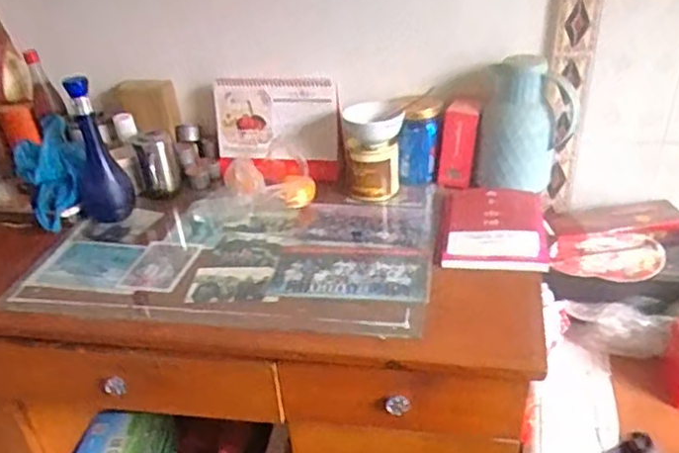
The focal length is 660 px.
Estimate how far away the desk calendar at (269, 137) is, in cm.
128.3
